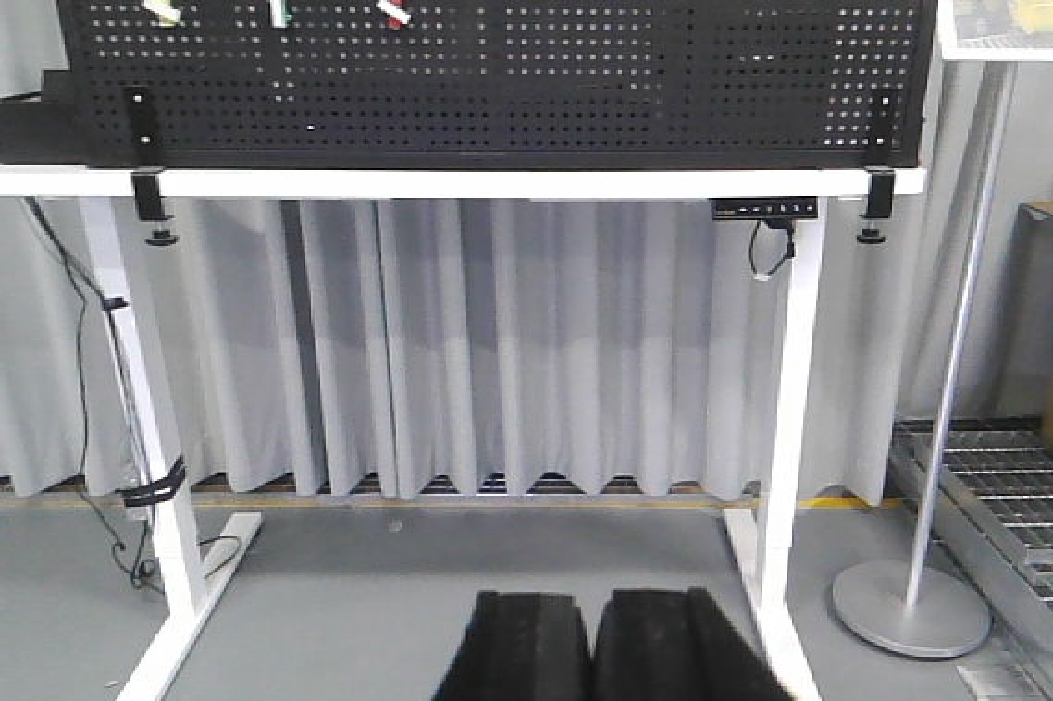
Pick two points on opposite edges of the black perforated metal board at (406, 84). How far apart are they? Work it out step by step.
Actual size ≈ 99.0 cm
Edge pixels: (76, 84), (924, 84)
Apparent size = 924 − 76 = 848 px
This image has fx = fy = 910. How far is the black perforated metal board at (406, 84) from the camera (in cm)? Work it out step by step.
Depth = focal length × actual size ÷ apparent size = 910 × 99.0 ÷ 848 = 106.2 cm
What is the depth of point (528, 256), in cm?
186.8
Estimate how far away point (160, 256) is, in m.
1.877
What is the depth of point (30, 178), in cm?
107.9
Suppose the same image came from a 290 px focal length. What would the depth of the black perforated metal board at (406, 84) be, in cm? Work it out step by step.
Depth = focal length × actual size ÷ apparent size = 290 × 99.0 ÷ 848 = 33.9 cm
